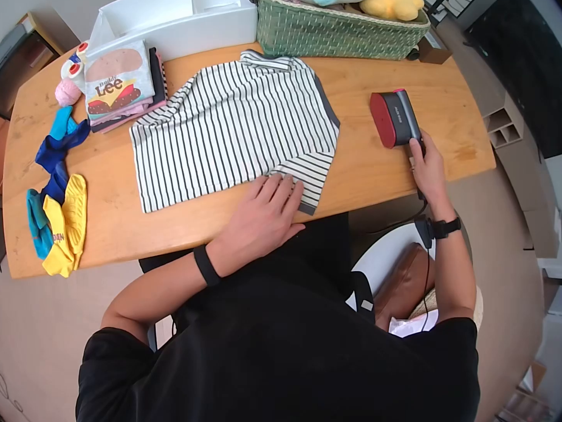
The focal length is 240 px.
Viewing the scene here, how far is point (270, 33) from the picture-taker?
0.372 m

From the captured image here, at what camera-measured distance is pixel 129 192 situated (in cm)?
38.8

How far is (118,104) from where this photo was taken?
32.7 cm

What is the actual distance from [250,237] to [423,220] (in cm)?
36.0

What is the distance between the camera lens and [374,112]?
1.509 feet

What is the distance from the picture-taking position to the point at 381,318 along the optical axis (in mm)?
755

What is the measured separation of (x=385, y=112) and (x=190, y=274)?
0.464m

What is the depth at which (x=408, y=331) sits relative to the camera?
2.240ft

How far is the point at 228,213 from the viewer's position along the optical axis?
412 mm

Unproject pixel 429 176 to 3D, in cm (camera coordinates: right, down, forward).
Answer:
(29.0, -6.6, 39.4)

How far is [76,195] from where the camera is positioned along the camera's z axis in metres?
0.360

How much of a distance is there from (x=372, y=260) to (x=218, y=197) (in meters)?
0.691

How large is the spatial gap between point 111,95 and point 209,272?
369mm

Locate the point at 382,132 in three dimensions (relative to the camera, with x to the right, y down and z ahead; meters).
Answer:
(0.218, -0.162, 0.451)

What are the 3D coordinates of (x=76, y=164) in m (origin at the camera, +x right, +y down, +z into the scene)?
(-0.442, -0.102, 0.371)

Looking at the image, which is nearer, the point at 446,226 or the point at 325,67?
the point at 446,226

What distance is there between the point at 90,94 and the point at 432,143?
0.681 meters

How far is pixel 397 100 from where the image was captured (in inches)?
16.26

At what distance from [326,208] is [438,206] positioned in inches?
8.91
